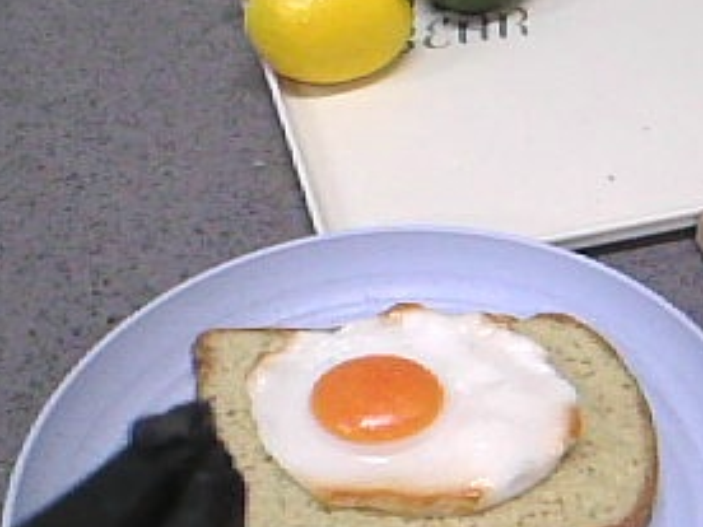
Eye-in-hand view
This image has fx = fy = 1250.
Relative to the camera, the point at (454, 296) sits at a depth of 18 inches.
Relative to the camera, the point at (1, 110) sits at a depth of 24 inches.
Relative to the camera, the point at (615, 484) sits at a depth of 15 inches.
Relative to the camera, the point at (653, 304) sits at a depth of 17 inches.
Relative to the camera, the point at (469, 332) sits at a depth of 16 inches.
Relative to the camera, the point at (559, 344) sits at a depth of 16 inches.
